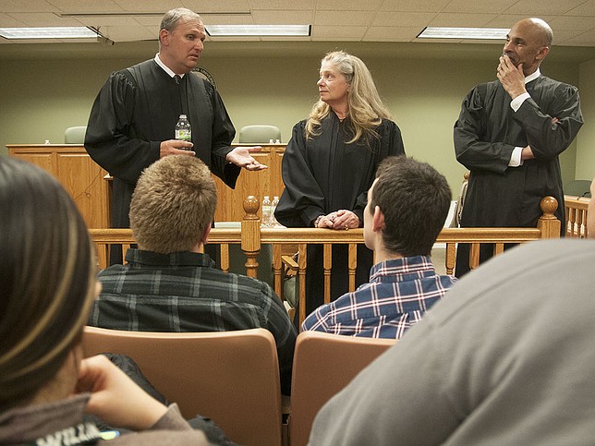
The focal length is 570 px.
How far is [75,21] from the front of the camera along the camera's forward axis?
7242 mm

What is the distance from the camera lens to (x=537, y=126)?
2584 millimetres

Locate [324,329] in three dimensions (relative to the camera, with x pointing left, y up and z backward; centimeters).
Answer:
(-7, -27, -146)

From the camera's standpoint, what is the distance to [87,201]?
7.13m

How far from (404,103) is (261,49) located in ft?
8.11

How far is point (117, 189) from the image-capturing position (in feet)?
9.63

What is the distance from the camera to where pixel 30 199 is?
555 mm

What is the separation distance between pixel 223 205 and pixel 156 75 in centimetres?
410

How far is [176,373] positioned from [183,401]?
0.30ft

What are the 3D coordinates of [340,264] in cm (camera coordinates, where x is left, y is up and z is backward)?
(-21, -20, -271)

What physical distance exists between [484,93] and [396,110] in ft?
21.3

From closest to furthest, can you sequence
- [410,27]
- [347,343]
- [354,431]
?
[354,431] < [347,343] < [410,27]

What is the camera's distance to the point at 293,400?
133cm

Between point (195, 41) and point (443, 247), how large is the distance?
615 cm

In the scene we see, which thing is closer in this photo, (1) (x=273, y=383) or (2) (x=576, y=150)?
(1) (x=273, y=383)

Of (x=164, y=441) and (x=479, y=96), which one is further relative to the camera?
(x=479, y=96)

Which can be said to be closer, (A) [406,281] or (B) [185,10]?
(A) [406,281]

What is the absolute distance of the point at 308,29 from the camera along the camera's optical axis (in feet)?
25.3

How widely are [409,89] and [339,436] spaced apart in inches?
359

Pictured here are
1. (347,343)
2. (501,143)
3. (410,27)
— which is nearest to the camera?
(347,343)

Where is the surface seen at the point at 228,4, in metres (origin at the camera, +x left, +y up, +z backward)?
(0.77, 2.47, -6.42)

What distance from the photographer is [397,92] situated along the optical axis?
30.0 ft

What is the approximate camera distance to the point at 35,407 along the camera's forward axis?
557 millimetres
